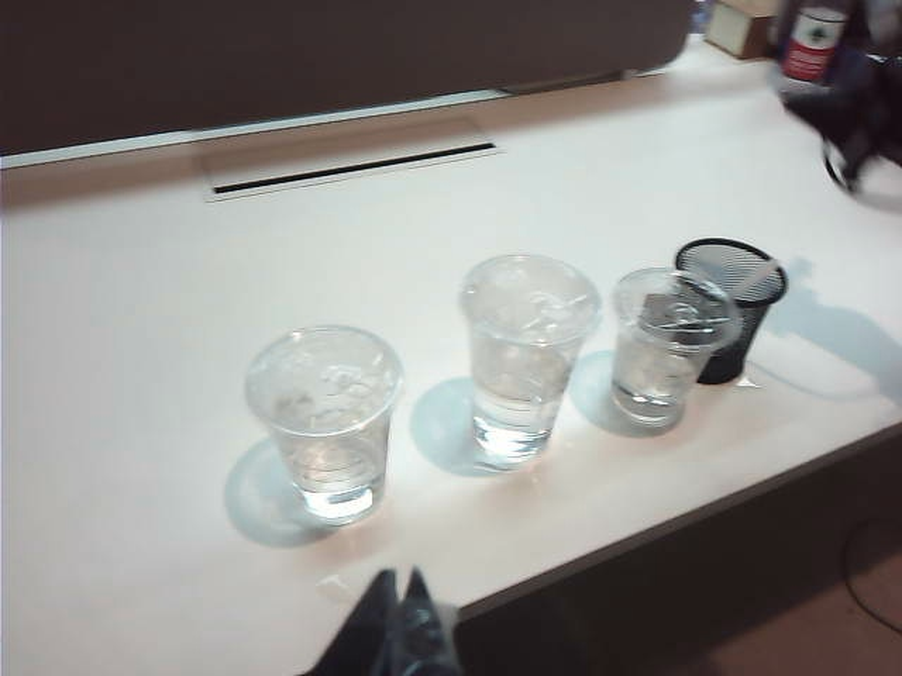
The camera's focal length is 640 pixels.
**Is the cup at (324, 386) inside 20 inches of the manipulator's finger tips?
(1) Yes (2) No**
1

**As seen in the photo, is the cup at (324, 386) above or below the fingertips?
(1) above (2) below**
1

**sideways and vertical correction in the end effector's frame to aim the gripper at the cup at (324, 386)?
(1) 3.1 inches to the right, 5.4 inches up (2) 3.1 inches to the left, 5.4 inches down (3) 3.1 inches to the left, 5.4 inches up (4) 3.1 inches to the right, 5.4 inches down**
2

